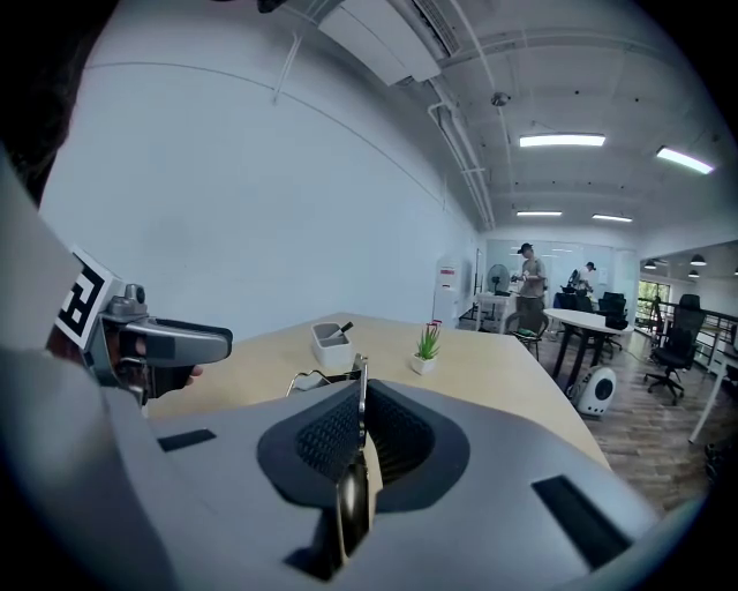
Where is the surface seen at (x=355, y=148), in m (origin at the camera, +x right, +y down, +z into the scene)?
(-0.095, -1.162, 1.153)

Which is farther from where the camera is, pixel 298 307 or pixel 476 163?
pixel 476 163

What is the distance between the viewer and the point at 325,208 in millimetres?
1036

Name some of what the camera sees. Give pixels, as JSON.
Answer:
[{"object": "clip", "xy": [361, 386]}]

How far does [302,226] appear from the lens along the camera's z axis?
0.933 meters

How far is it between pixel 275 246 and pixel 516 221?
586.5 cm

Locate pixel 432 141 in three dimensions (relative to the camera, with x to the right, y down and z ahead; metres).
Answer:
(1.099, -2.562, 2.272)

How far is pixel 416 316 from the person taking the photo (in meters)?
2.160

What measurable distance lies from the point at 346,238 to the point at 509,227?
5.229 metres

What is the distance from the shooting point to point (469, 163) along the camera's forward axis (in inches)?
85.17

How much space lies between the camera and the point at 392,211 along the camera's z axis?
1.579 m

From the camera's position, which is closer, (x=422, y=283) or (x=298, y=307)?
(x=298, y=307)

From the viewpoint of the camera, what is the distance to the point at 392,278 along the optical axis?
1667mm

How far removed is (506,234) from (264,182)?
5.669 meters

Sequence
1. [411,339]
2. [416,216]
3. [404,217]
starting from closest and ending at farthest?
1. [411,339]
2. [404,217]
3. [416,216]

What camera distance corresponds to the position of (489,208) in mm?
3616

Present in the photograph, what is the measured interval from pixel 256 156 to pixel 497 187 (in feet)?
18.420

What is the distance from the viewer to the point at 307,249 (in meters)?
0.973
